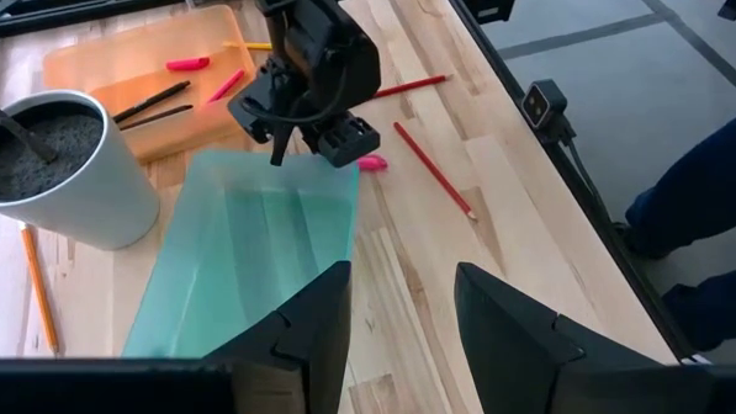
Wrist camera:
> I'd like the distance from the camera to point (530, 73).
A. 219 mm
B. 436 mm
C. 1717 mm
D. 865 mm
C
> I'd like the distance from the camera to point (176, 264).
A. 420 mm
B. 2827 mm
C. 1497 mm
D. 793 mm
A
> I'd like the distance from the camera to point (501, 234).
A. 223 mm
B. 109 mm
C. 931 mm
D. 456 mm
D
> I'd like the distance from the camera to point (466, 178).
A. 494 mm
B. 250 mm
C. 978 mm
A
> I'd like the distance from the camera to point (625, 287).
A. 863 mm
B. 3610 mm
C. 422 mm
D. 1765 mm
C
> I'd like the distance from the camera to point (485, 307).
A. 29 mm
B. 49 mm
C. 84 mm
C
